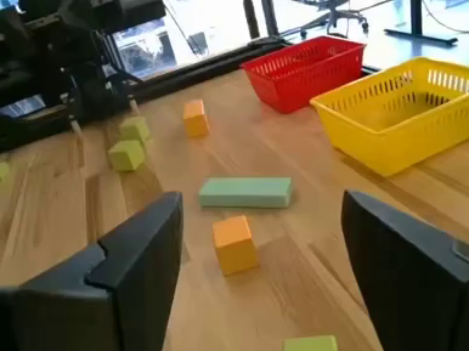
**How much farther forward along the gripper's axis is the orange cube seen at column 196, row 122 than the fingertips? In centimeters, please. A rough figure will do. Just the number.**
41

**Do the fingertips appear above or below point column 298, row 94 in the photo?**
below

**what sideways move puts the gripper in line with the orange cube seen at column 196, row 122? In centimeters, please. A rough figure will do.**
left: 6

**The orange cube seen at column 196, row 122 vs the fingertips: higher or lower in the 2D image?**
higher

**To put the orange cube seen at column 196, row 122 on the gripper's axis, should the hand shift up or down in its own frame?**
down

